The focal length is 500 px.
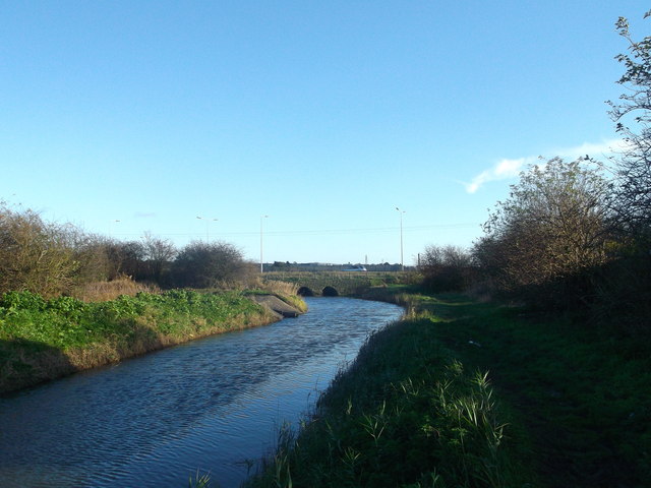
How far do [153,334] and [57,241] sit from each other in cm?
686

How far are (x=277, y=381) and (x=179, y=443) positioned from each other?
17.9ft

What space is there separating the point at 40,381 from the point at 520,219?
20.3 meters

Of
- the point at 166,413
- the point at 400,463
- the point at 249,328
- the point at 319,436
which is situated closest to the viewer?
the point at 400,463

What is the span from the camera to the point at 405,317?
23422 millimetres

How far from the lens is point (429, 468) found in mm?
5930

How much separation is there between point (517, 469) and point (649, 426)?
269 centimetres

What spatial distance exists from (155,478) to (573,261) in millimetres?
15296

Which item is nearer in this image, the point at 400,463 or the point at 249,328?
the point at 400,463

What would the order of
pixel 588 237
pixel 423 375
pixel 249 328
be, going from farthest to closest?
1. pixel 249 328
2. pixel 588 237
3. pixel 423 375

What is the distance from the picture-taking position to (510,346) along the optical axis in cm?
1543

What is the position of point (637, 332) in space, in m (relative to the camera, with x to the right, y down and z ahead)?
(6.93, 1.98, 11.03)

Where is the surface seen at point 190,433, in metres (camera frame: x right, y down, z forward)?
(-2.80, 3.94, 10.32)

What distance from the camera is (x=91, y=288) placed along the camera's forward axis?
2694 centimetres

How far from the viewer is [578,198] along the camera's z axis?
20.2m

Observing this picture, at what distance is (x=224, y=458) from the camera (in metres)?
8.89

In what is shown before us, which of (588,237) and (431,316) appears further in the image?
(431,316)

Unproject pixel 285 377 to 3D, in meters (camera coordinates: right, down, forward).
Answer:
(-1.26, 4.19, 15.57)

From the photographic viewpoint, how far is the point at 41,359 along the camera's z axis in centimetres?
1464

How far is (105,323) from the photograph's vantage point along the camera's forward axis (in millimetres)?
18797

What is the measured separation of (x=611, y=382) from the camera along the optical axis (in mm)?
9406

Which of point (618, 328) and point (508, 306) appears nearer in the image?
point (618, 328)

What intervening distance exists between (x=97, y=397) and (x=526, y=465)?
36.3 ft
